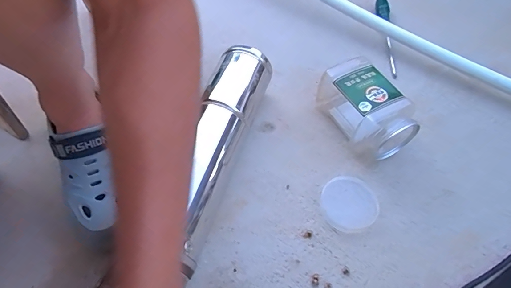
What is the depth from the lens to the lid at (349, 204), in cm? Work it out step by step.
Edge pixels: (320, 204), (378, 204)
Actual span across the line of sight ≈ 8.4 cm
Apparent span = 378 - 320 = 58 px
Focal length ≈ 320 px
Depth = focal length · actual span / apparent span = 320 · 8.4 / 58 = 46.3 cm
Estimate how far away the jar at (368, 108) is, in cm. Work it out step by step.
Edge pixels: (326, 69), (406, 144)
Actual span across the line of sight ≈ 17.5 cm
Apparent span = √((406 - 326)² + (144 - 69)²) = 110 px
Depth = focal length · actual span / apparent span = 320 · 17.5 / 110 = 50.9 cm
